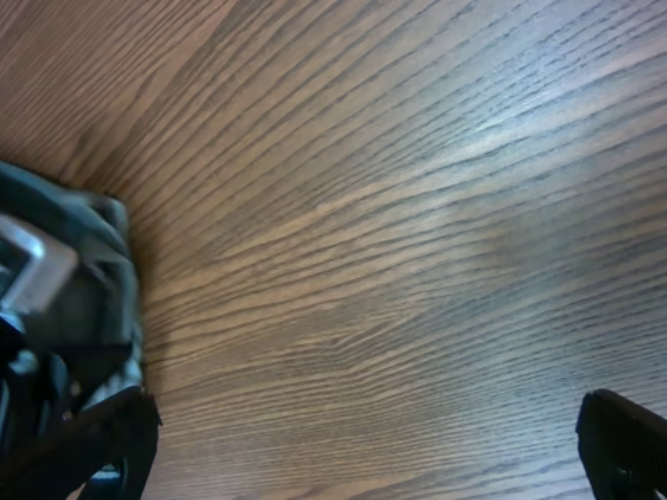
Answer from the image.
Compare the surface at (439, 442) with the surface at (588, 292): which one is closer to the camera?

surface at (588, 292)

What distance separates the surface at (170, 46) from the camera in cm?

27.3

How far is the surface at (20, 178) located from the surface at (407, 425) in cm?

30.5

